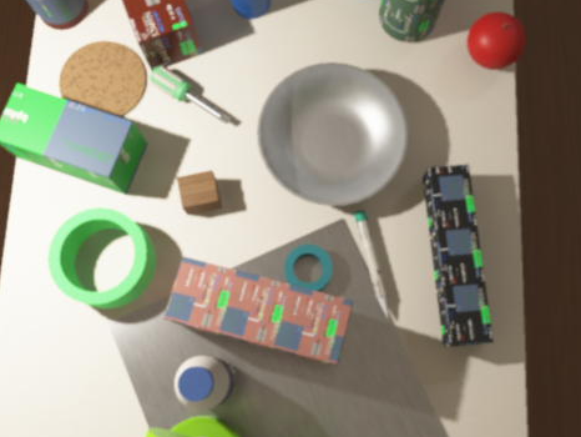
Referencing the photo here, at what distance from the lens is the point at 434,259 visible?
74.0cm

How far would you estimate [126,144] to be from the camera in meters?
0.721

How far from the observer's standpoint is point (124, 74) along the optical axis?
2.631 feet

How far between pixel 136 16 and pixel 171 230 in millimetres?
232

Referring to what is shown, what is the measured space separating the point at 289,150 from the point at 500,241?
0.256 metres

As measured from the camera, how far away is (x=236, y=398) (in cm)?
72.1

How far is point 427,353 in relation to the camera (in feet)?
2.395

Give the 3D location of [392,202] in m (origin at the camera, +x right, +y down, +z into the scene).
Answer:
(0.114, -0.018, 0.767)

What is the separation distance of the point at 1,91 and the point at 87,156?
1144mm

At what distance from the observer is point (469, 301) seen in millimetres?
700

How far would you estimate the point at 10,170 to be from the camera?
1.665m

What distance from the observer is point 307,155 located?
2.548 ft

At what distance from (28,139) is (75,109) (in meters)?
0.056

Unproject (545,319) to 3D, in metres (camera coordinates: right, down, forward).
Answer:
(0.588, 0.232, 1.563)

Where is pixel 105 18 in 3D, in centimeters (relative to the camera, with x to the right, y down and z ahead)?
(-21.9, -23.7, 82.3)

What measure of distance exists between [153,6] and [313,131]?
219mm

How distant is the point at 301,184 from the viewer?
2.484 feet
